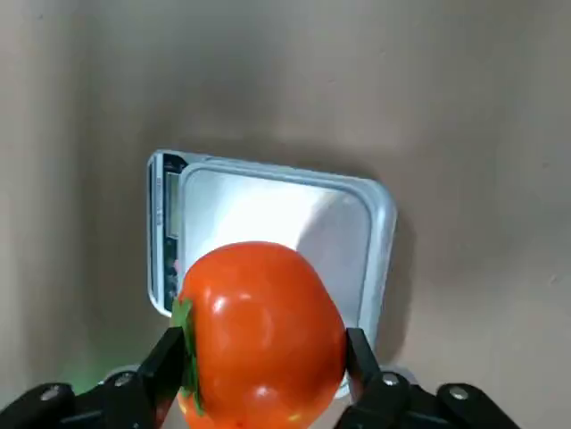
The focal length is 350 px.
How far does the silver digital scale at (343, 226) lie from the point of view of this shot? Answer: 19.4 cm.
